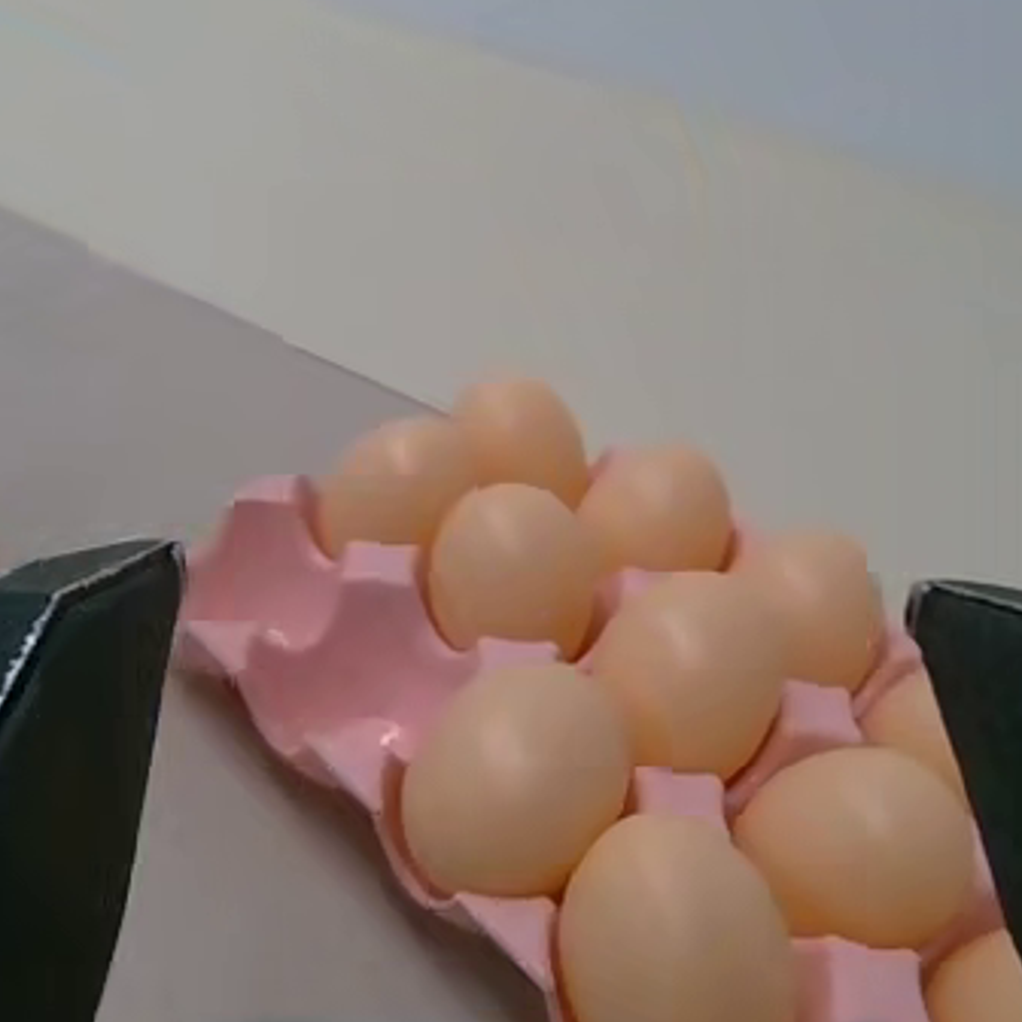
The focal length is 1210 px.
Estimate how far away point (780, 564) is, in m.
0.276
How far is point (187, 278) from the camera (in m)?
0.461
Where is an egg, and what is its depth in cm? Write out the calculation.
Position in the image: (676, 962)
Edge pixels: (558, 959), (792, 959)
Size in pixels = 792 − 558 = 234 px
Real size ≈ 3.9 cm
Depth = focal length × real size ÷ size in pixels = 1210 × 3.9 ÷ 234 = 20.2 cm
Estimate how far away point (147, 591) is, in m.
0.091
